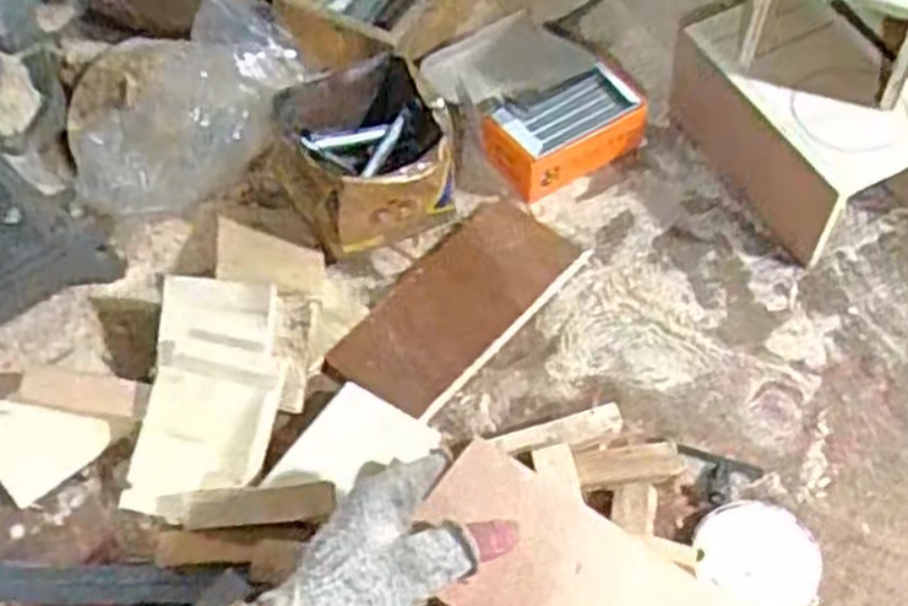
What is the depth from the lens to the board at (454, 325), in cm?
73.3
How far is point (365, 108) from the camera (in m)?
0.721
